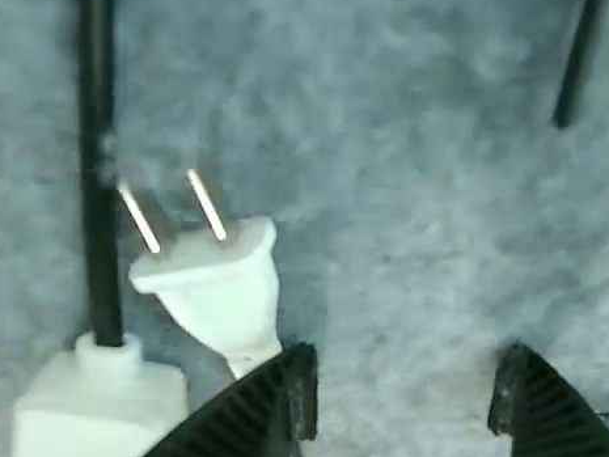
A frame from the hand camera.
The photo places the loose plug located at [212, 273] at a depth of 0.11 meters.
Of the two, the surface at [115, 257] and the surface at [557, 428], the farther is the surface at [115, 257].
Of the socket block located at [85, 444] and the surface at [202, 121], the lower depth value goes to the surface at [202, 121].
